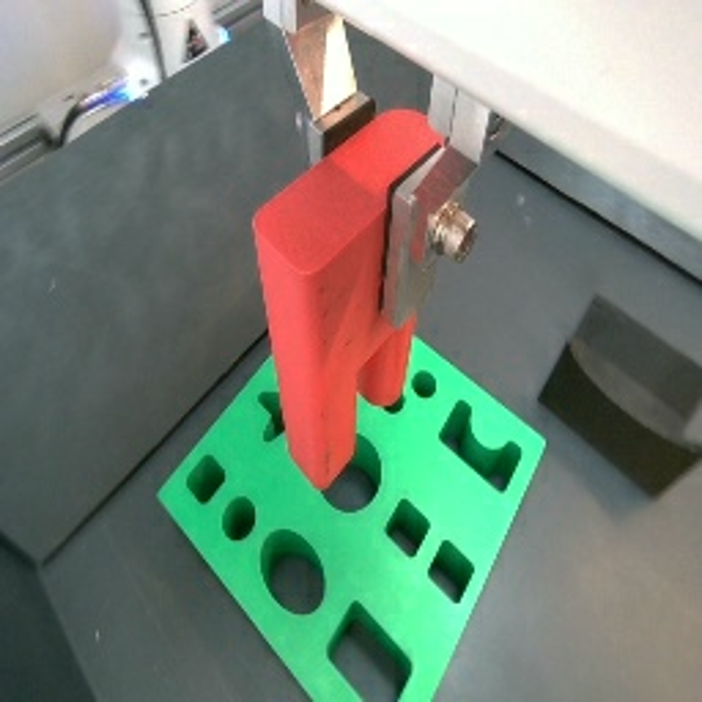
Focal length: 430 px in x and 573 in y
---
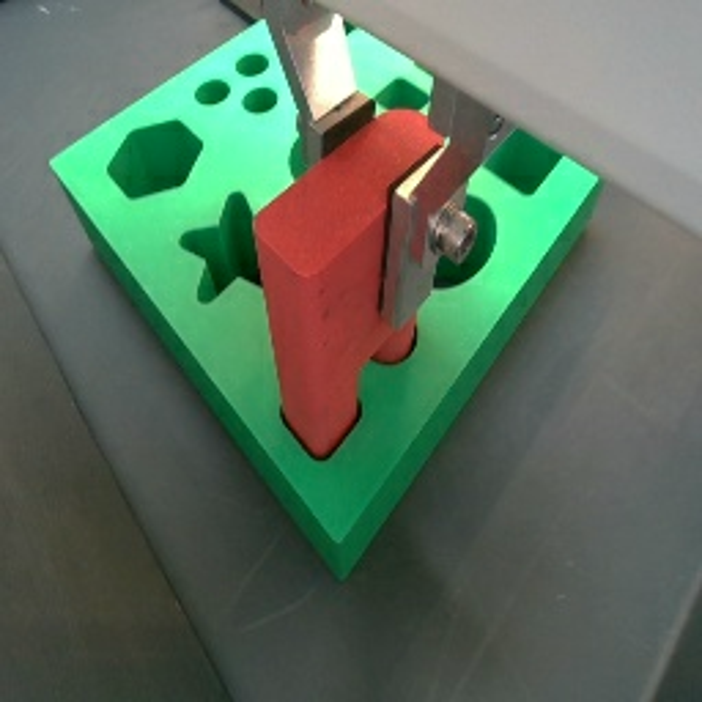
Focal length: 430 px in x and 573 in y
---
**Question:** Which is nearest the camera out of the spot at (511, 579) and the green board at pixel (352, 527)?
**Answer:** green board at pixel (352, 527)

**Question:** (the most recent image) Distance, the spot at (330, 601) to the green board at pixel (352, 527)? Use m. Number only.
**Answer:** 0.049

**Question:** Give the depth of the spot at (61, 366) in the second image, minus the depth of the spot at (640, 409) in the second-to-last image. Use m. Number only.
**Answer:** -0.175

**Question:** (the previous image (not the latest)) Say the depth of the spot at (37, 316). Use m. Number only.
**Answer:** 0.340

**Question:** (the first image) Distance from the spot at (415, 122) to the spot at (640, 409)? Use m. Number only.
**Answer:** 0.392

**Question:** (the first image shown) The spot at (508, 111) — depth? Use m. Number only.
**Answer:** 0.073

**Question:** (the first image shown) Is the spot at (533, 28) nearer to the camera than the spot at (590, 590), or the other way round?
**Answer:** spot at (533, 28)

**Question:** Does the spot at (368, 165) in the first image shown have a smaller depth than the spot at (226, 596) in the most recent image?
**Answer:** yes

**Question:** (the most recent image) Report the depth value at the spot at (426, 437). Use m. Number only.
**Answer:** 0.175

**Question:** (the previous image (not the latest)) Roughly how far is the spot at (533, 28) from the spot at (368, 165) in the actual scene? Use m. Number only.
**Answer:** 0.069

